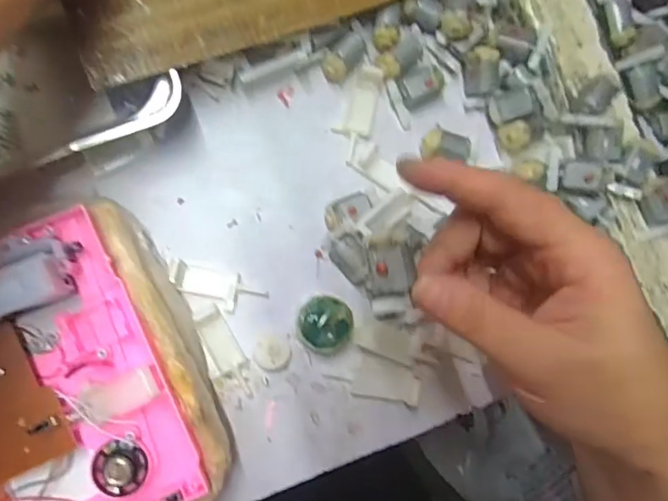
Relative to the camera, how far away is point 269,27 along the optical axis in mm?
283

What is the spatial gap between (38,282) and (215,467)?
0.13 meters

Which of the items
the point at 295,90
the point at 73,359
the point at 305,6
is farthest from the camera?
the point at 295,90

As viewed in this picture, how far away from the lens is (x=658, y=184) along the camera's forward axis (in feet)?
1.06

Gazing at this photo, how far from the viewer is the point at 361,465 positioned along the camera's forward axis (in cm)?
42.5

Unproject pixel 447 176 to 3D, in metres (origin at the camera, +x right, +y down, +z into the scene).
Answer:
(0.044, -0.029, 0.201)

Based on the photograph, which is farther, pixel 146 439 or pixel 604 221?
pixel 604 221

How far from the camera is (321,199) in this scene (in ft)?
1.03

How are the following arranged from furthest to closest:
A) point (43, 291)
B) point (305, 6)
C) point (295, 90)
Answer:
point (295, 90)
point (305, 6)
point (43, 291)

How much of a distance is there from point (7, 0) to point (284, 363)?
8.78 inches

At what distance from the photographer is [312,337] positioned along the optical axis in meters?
0.29

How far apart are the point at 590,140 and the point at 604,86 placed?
32 millimetres

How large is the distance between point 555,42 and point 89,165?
30.2 centimetres

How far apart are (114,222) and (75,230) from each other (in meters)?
0.02

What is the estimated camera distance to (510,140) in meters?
0.32

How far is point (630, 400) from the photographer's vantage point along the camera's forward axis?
0.613ft

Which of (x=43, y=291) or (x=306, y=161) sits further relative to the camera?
(x=306, y=161)

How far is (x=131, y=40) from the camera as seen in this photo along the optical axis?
0.851 feet

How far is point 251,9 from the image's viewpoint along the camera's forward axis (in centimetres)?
28.0

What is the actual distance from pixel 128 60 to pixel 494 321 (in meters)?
0.22

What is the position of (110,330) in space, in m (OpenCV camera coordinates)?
(-0.120, 0.043, 0.257)

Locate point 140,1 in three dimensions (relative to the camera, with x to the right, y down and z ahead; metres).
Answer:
(-0.105, -0.134, 0.263)

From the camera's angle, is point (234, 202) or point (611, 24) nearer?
point (234, 202)
